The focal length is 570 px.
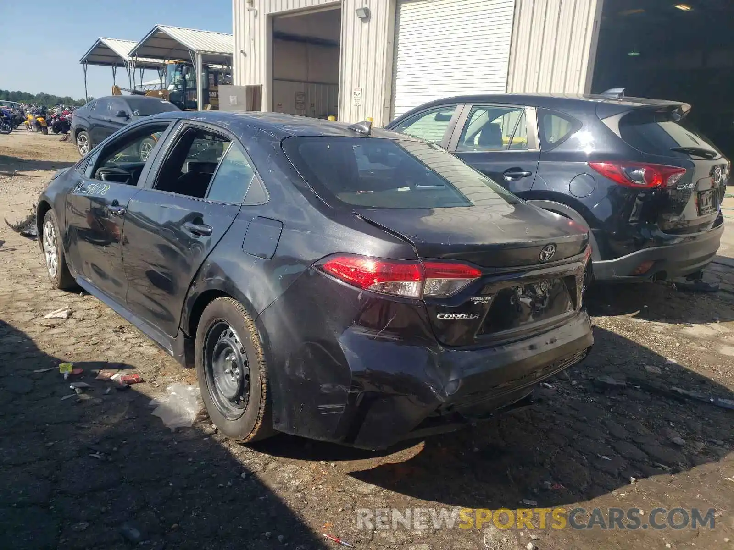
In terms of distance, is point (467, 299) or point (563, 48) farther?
point (563, 48)

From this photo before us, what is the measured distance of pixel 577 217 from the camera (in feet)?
15.6

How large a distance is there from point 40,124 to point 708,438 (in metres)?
30.6

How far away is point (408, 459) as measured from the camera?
296 centimetres

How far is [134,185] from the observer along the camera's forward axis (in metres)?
3.78

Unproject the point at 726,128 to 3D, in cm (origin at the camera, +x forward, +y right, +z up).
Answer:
(1934, 1222, 499)

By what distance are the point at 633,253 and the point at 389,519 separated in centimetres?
317

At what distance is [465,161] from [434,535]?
393cm

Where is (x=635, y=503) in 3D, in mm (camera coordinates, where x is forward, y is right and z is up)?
(2707, 1277, -1087)

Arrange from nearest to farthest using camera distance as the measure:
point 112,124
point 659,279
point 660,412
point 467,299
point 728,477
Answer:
point 467,299 < point 728,477 < point 660,412 < point 659,279 < point 112,124

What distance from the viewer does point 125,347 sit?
4094mm

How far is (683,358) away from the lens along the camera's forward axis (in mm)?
4395

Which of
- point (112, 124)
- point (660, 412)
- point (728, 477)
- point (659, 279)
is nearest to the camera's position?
point (728, 477)

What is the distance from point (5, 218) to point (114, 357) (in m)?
5.22

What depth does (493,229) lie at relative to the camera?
2617mm

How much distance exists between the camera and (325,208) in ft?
8.52

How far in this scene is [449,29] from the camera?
37.3ft

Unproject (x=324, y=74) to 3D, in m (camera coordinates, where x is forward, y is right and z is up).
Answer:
(20.48, -1.54, 7.22)

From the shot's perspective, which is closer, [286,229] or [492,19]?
[286,229]

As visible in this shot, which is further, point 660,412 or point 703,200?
point 703,200

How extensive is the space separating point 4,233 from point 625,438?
742 centimetres

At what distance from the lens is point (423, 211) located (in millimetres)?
2734

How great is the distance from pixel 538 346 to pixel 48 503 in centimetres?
227
